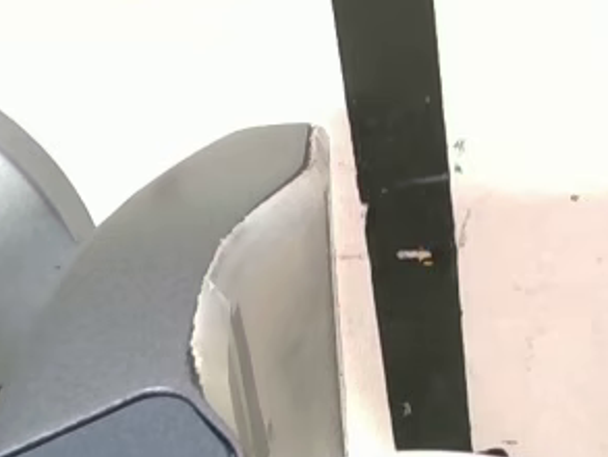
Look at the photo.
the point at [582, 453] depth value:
8 inches
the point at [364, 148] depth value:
7 inches
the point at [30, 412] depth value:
3 inches
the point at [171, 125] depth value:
7 inches
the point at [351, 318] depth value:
8 inches
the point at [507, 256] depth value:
7 inches
